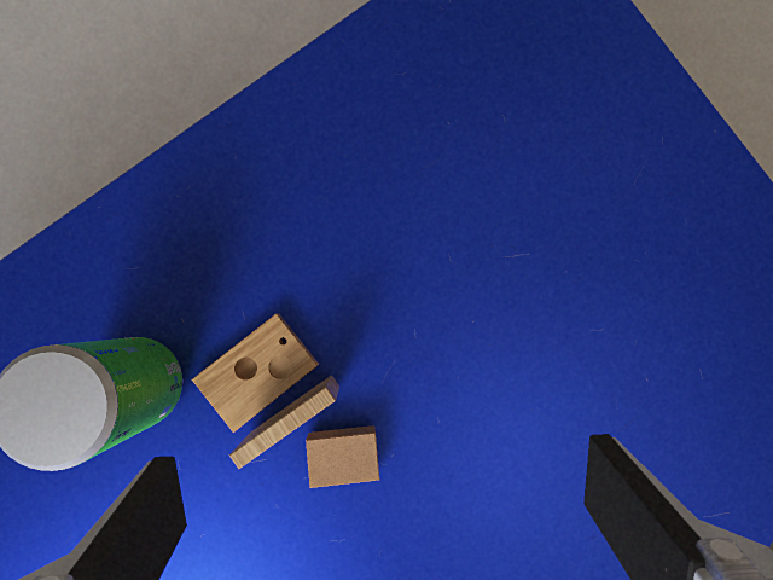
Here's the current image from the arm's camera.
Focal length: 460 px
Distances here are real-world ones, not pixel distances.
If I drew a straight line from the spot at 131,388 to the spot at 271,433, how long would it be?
9.4 centimeters
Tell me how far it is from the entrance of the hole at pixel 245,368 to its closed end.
0.9 centimeters
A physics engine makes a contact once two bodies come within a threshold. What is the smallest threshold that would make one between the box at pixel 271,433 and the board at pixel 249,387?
0.9 centimeters
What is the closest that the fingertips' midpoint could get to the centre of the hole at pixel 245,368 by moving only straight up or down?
9.9 centimeters
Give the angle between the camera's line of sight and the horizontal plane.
86 degrees
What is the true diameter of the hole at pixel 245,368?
1.8 centimeters
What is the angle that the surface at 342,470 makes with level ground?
0 degrees
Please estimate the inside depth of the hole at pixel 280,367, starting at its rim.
0.4 centimeters
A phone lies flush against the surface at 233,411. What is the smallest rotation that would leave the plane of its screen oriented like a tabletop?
0 degrees
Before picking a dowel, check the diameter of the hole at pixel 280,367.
1.9 centimeters
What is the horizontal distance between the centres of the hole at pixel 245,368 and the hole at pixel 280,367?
2.7 centimeters
